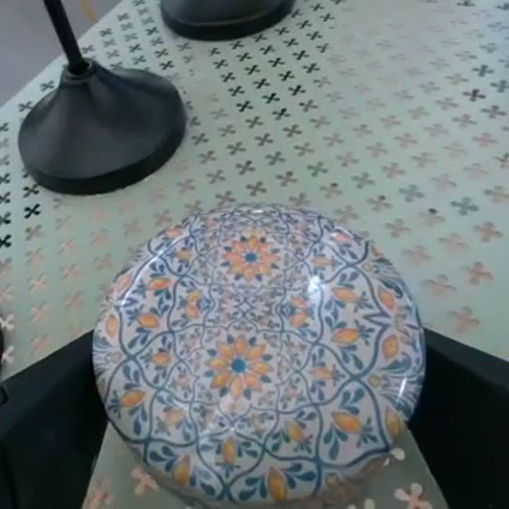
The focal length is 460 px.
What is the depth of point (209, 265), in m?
0.090
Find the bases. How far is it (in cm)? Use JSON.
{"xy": [103, 125], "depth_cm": 16.3}
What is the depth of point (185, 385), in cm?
7.8
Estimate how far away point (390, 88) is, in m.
0.177
